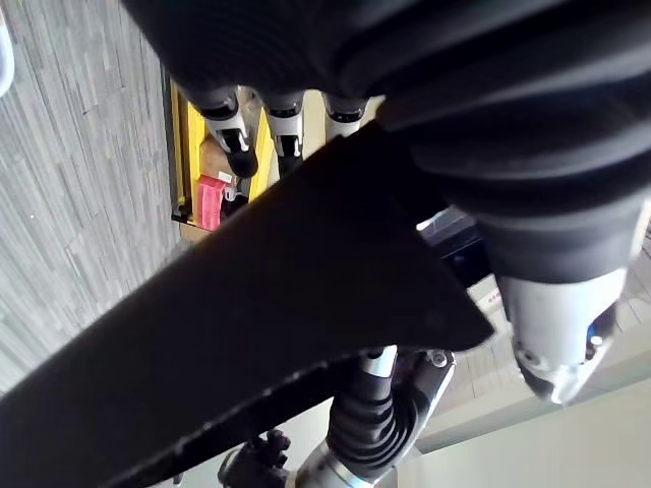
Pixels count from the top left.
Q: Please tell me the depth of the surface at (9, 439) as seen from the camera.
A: 0.095 m
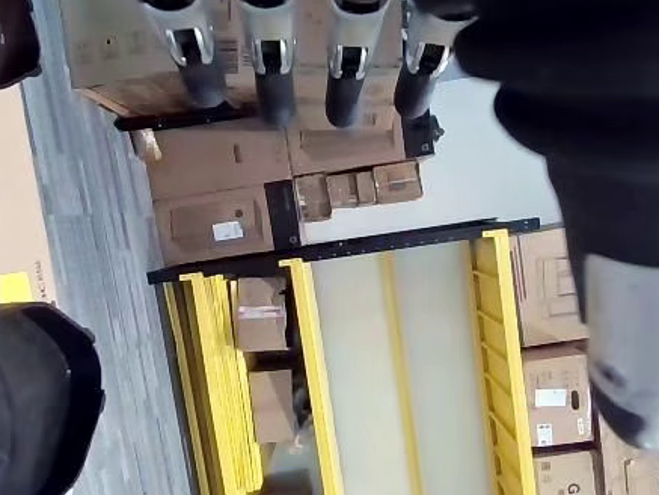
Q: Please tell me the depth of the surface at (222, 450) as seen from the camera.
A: 1.608 m
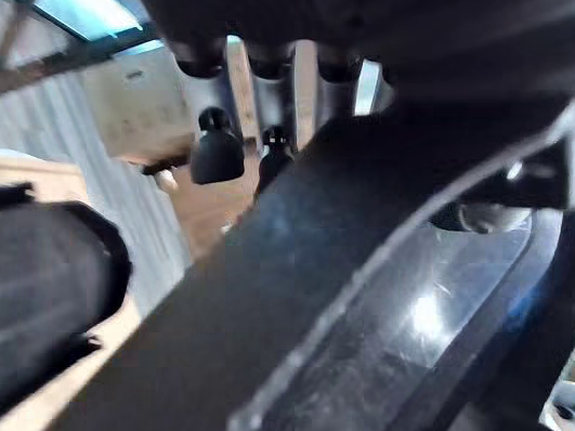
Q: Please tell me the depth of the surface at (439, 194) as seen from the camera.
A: 0.055 m
